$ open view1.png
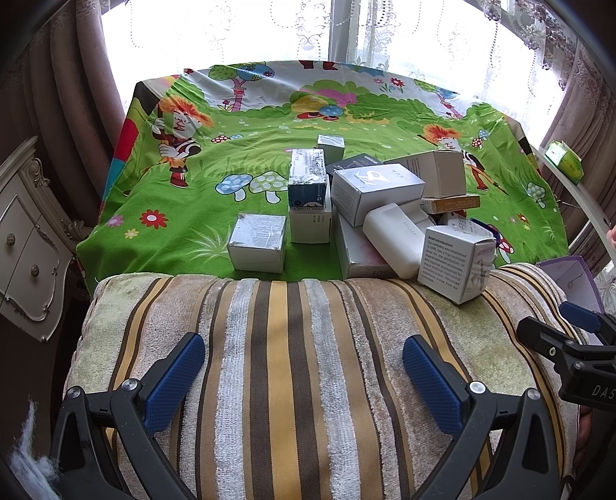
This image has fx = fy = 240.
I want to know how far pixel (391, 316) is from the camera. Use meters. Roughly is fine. 0.12 metres
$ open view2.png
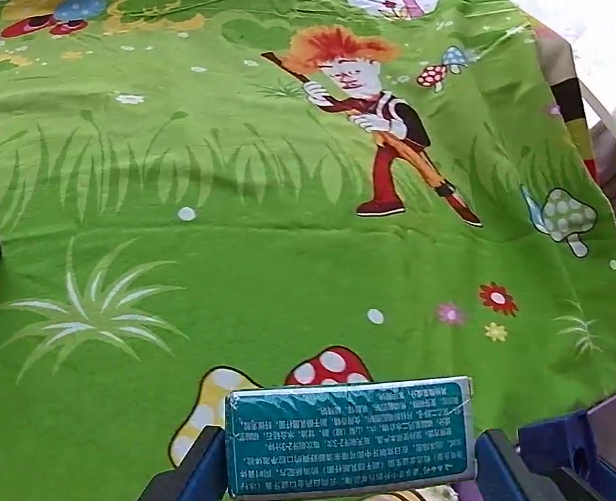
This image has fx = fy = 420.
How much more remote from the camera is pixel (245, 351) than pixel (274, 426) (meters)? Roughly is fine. 0.10 metres
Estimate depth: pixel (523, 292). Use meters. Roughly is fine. 0.29 metres
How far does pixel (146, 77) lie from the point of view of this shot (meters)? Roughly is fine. 0.31 metres
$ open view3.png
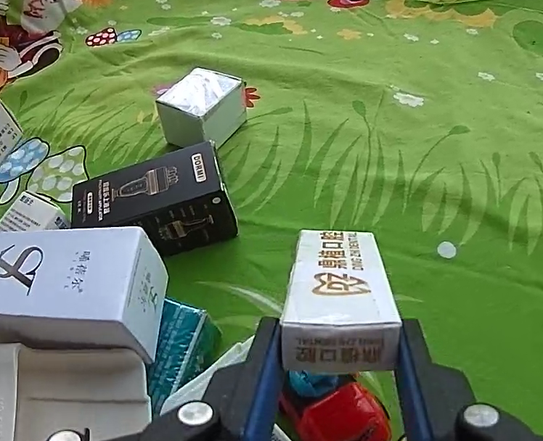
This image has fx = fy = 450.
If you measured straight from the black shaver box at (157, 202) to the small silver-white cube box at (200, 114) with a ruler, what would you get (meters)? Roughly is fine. 0.07 metres
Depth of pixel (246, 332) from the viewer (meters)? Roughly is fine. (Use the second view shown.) 0.21 metres
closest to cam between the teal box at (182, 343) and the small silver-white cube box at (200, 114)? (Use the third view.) The teal box
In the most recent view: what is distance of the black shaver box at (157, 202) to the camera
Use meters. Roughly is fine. 0.21 metres
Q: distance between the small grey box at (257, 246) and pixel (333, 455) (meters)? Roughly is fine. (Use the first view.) 0.16 metres
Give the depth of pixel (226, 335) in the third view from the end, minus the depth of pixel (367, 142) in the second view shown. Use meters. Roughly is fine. -0.22 metres
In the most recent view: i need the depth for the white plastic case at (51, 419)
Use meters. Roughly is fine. 0.16 metres
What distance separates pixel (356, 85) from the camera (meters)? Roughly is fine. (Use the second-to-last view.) 0.39 metres
